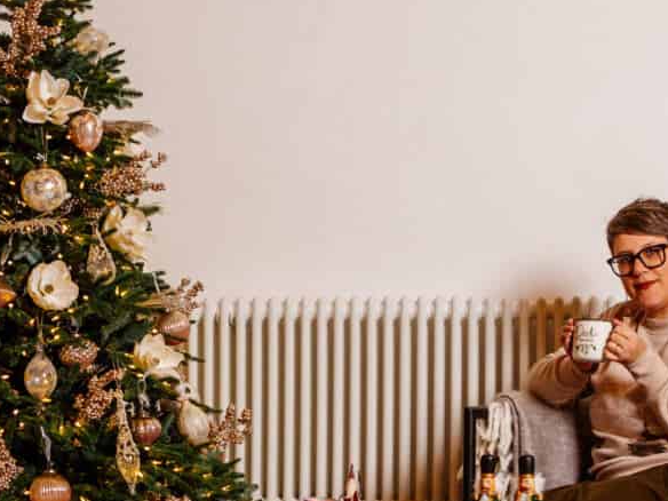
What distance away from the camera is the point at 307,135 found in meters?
4.46

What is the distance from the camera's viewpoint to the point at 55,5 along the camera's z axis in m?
3.63

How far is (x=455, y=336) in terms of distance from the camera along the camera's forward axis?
421cm

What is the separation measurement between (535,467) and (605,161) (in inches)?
43.7

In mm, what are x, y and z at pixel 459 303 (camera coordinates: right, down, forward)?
(380, 163, 4277)

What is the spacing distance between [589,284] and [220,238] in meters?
1.16

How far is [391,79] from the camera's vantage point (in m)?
4.42

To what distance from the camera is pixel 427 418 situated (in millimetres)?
4214

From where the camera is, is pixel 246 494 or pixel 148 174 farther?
pixel 148 174

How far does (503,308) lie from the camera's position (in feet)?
13.8

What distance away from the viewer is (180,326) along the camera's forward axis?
3590 mm

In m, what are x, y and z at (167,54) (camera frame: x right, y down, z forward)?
(-0.53, -0.62, 4.54)

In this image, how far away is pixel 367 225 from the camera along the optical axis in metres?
4.40

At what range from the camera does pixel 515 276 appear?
14.1ft

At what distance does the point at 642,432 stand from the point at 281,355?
1263mm

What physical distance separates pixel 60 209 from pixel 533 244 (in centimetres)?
150

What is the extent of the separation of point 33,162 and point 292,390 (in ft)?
3.86

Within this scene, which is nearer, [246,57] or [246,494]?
[246,494]

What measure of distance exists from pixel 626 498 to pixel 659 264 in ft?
2.15

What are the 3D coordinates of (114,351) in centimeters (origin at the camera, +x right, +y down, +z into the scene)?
(-55, 25, 349)

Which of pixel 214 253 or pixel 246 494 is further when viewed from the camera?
pixel 214 253
